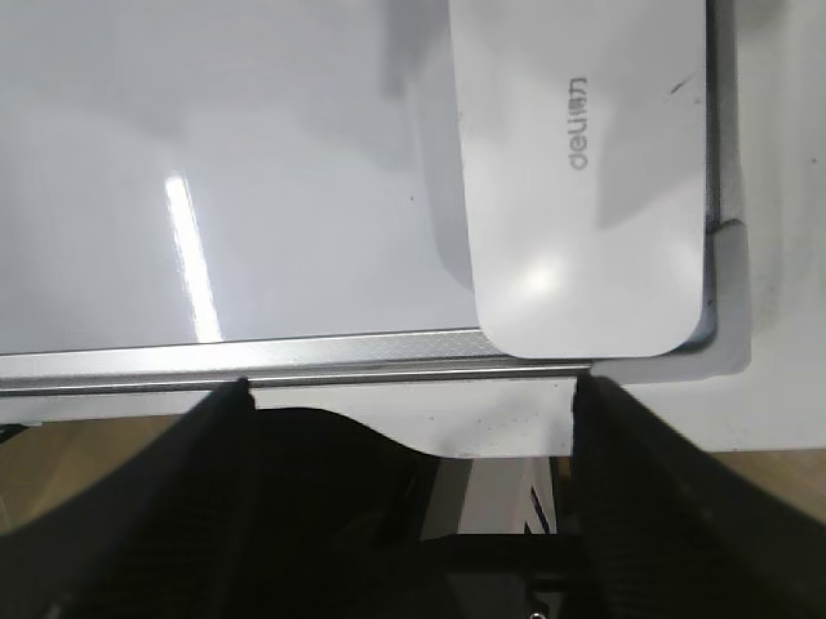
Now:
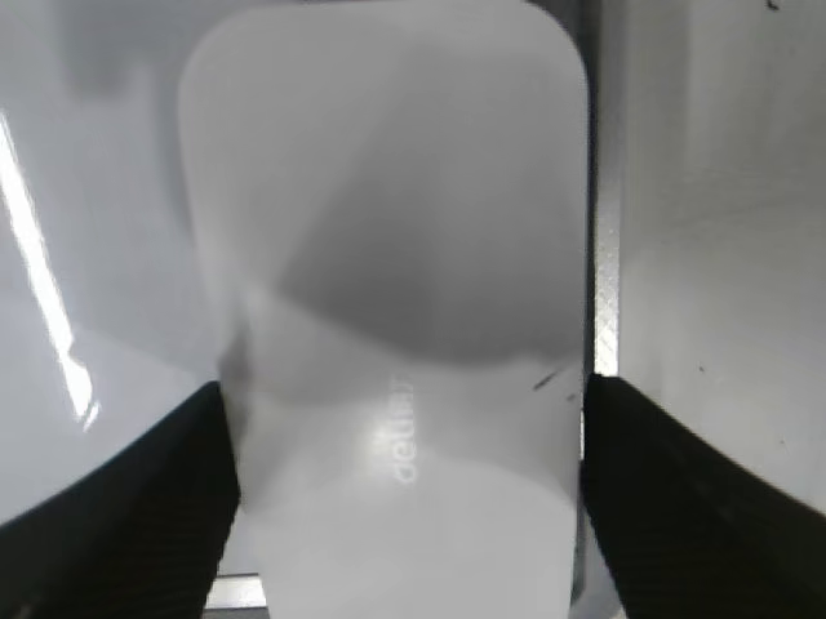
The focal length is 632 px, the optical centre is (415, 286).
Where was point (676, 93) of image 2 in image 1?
out of view
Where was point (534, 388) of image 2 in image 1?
[670, 93]
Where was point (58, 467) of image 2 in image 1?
[328, 241]
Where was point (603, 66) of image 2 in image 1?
out of view
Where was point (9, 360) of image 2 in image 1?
[308, 157]
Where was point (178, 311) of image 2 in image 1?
[419, 115]
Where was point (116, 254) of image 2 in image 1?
[384, 74]
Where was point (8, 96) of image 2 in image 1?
out of view
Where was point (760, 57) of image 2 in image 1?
out of view
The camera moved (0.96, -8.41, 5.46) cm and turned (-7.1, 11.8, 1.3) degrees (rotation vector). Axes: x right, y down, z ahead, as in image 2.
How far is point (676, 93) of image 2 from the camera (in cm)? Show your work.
In image 1: out of view, so can't triangulate
Depth ~ 12.5 cm
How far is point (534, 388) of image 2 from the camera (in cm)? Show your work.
In image 1: (670, 93)
Lens distortion: small
With the camera's turn undone = (670, 93) rotated by (7.1, -11.8, -1.3) degrees = (531, 13)
Disparity in y = 13 - 388 = -375 px
Pixels from centre = 13 - 286 = -273 px
Depth = (focal length * move down - pixels from centre * move ahead) / disparity = (632 * (-8.41) - (-273) * 5.46) / (-375) = (-5315.12 - (-1490.58)) / (-375) = -3824.54 / (-375) = 10.2 cm
